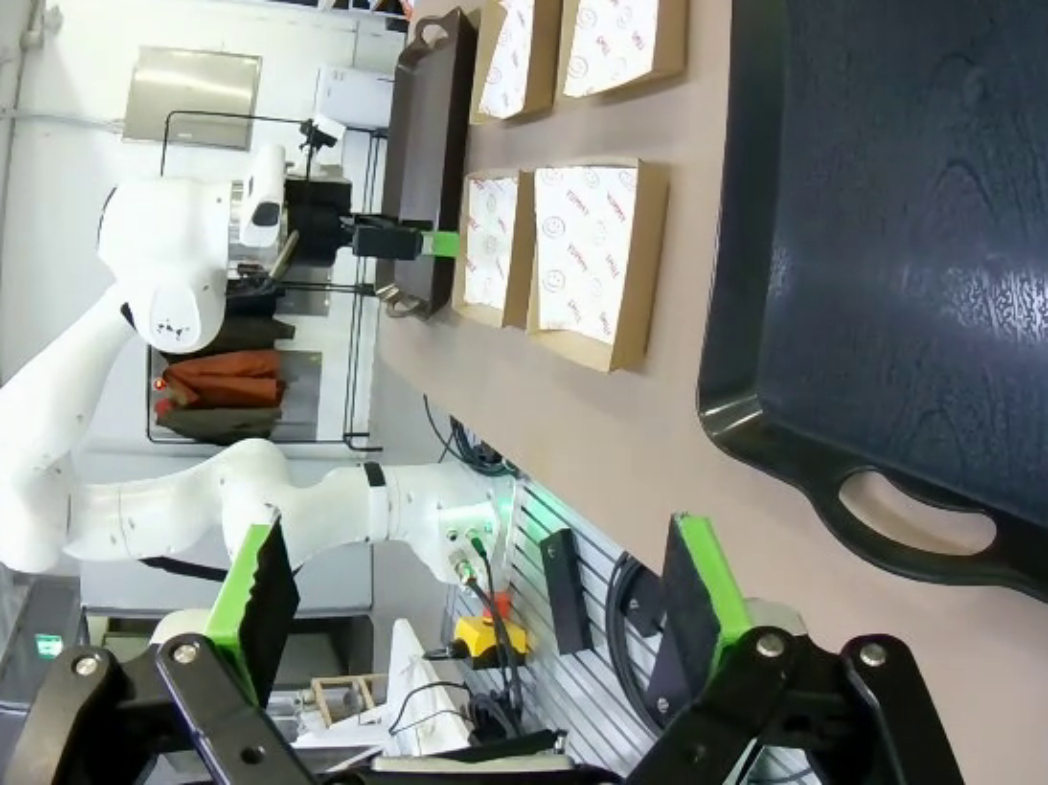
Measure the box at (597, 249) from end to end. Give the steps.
Physical size ≈ 15.1 cm
Edge pixels: (592, 368), (602, 159)
Size in pixels = √((602 - 592)² + (368 - 159)²) = 209 px
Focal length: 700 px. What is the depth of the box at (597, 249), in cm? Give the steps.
Distance from the camera = focal length × physical size / size in pixels = 700 × 15.1 / 209 = 50.6 cm
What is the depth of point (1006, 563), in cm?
19.4
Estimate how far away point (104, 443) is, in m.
3.999
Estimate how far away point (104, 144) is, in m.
3.802
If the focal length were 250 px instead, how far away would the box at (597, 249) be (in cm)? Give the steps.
Distance from the camera = focal length × physical size / size in pixels = 250 × 15.1 / 209 = 18.1 cm
